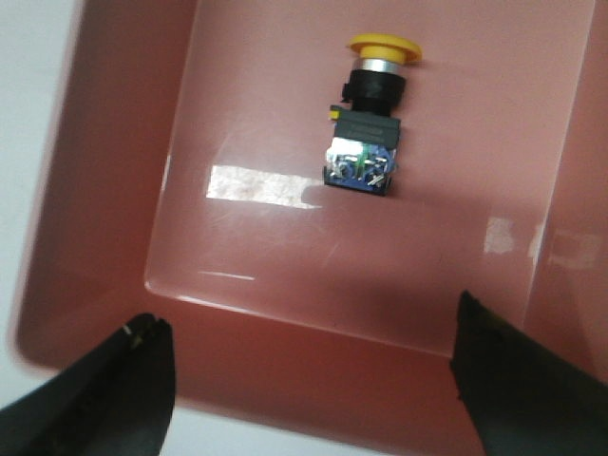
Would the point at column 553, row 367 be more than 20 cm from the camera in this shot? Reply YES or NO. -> NO
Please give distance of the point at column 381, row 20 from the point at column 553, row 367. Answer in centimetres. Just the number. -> 23.0
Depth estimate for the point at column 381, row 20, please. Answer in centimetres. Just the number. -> 26.7
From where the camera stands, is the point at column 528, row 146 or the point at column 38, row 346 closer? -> point at column 38, row 346
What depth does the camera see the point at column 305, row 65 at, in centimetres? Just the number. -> 26.9
